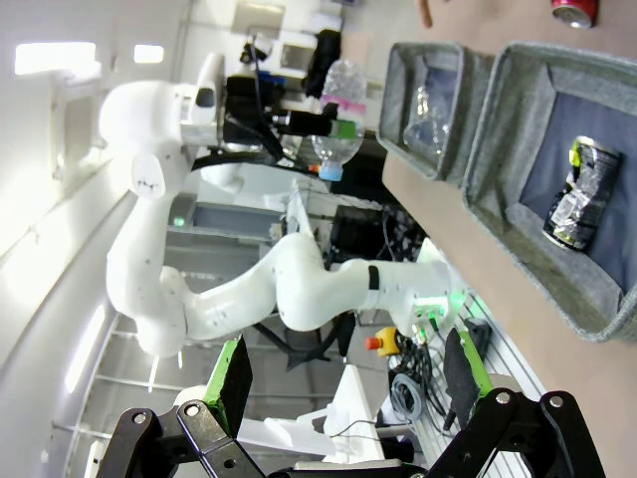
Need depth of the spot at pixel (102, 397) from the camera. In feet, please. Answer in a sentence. The depth is 7.8ft.
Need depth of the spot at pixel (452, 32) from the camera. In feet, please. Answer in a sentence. The depth is 1.9ft.
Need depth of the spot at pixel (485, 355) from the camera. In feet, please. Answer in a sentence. The depth is 2.2ft.
